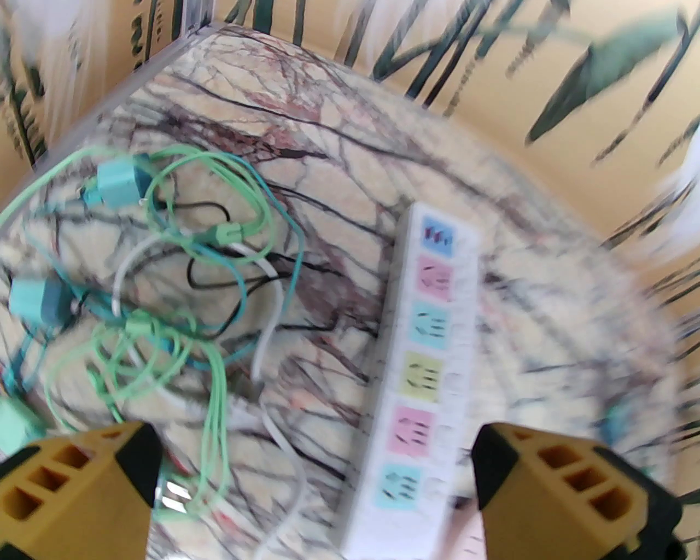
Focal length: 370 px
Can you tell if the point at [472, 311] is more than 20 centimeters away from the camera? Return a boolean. true
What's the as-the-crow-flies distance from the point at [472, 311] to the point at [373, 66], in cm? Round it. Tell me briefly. ~36 centimeters
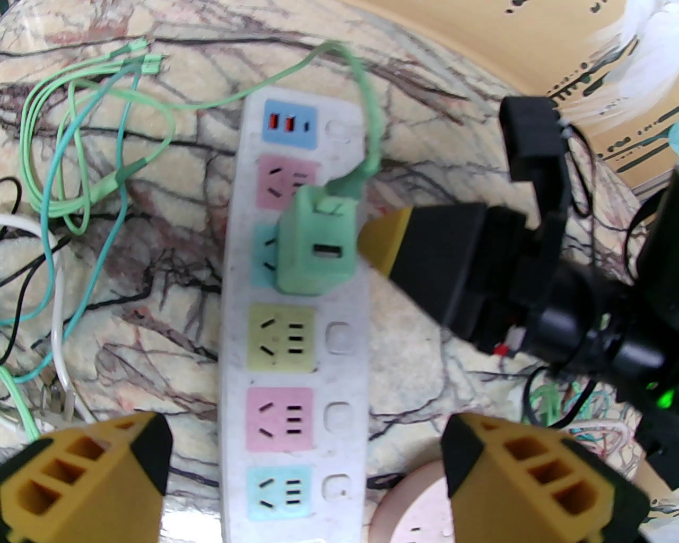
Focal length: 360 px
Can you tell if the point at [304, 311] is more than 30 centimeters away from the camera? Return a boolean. false
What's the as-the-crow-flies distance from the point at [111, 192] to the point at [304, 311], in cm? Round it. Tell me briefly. ~14 centimeters
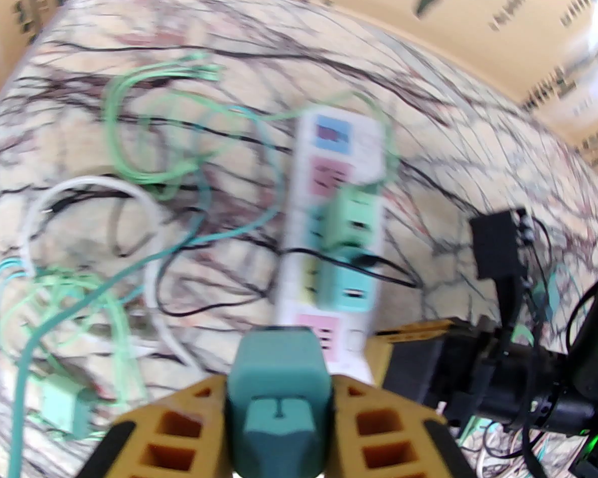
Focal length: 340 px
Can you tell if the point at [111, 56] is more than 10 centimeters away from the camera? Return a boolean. true
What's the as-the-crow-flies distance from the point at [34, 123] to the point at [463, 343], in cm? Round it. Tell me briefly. ~42 centimeters
